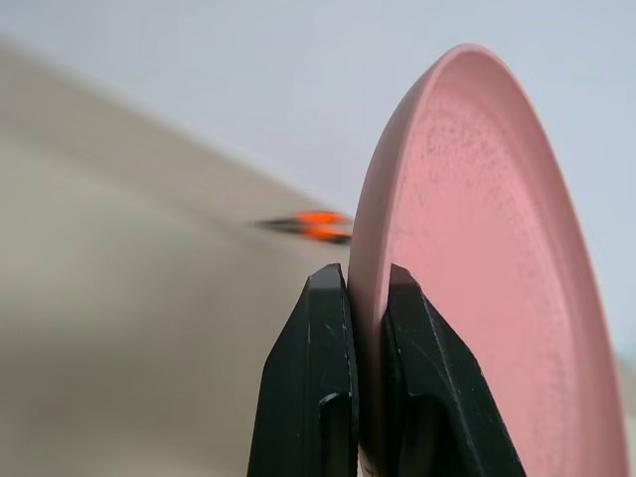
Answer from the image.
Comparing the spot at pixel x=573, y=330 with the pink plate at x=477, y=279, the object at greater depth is the spot at pixel x=573, y=330.
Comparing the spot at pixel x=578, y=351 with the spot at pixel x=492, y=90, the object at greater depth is the spot at pixel x=578, y=351.
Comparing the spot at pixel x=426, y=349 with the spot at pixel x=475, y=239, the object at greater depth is the spot at pixel x=475, y=239.
